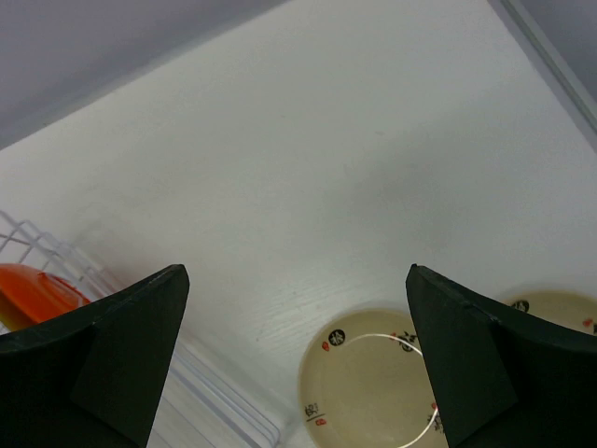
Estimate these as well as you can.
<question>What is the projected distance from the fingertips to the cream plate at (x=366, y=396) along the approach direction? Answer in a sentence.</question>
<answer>It's 2.3 cm.</answer>
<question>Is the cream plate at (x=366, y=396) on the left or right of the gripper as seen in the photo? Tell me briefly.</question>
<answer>Going by the photo, right.</answer>
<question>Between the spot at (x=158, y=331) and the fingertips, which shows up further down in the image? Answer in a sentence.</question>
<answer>The spot at (x=158, y=331) is further down in the image.</answer>
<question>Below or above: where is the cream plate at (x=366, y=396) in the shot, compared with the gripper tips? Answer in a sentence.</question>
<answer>In the shot, the cream plate at (x=366, y=396) is below the gripper tips.</answer>
